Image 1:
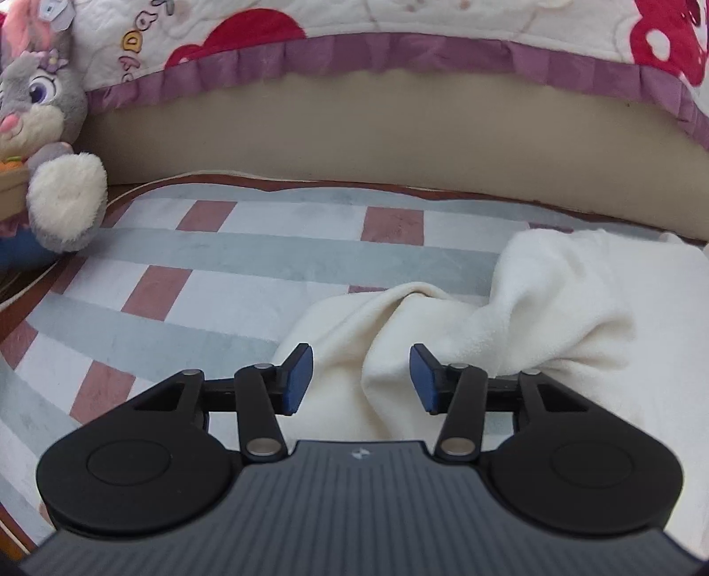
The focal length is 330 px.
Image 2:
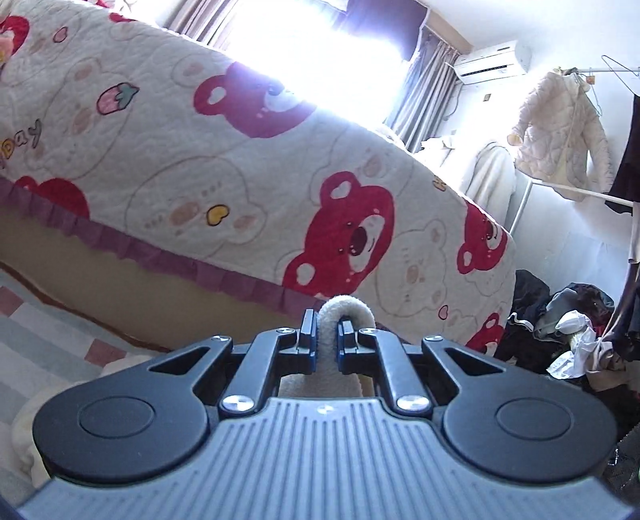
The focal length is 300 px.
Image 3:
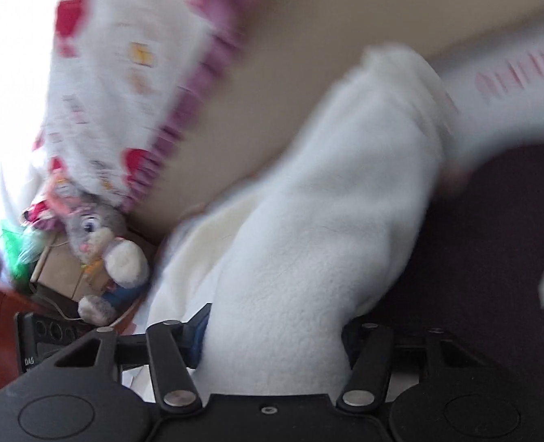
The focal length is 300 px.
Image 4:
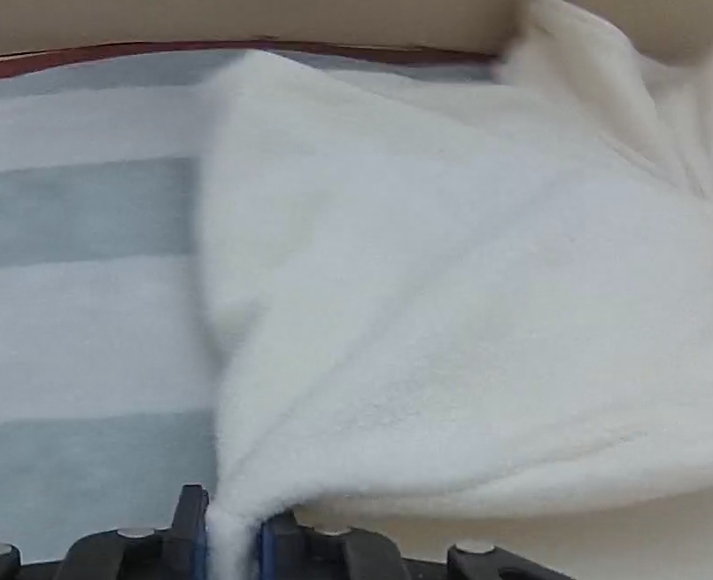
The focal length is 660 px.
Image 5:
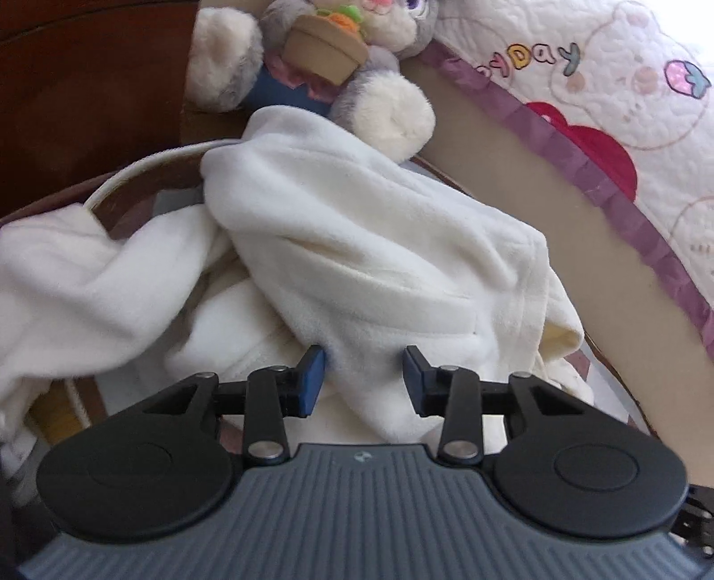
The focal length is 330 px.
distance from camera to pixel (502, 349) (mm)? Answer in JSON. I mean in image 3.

{"value_mm": 112}

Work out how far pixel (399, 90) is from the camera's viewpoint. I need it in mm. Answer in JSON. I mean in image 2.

{"value_mm": 2136}

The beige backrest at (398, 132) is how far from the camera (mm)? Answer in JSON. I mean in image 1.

{"value_mm": 363}

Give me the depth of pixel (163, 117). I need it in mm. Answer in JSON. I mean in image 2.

{"value_mm": 413}

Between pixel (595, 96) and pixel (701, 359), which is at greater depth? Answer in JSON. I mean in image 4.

{"value": "pixel (595, 96)"}

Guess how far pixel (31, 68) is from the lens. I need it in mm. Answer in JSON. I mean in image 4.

{"value_mm": 324}

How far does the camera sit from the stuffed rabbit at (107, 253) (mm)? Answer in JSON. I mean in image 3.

{"value_mm": 755}

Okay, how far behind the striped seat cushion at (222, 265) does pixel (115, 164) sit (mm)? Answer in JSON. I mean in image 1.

{"value_mm": 80}

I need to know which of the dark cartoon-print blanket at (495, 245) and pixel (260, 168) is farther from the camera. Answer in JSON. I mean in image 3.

{"value": "pixel (260, 168)"}

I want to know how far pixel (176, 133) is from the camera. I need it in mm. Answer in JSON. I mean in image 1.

{"value_mm": 381}

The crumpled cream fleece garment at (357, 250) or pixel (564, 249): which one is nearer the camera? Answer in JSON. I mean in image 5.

{"value": "crumpled cream fleece garment at (357, 250)"}

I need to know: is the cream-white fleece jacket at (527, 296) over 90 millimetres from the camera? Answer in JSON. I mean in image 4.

{"value": true}

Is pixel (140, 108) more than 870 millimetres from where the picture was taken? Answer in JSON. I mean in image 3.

{"value": false}

